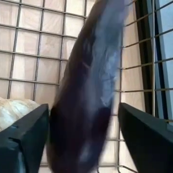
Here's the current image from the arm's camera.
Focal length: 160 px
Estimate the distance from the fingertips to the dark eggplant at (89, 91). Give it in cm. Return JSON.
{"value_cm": 2.6}
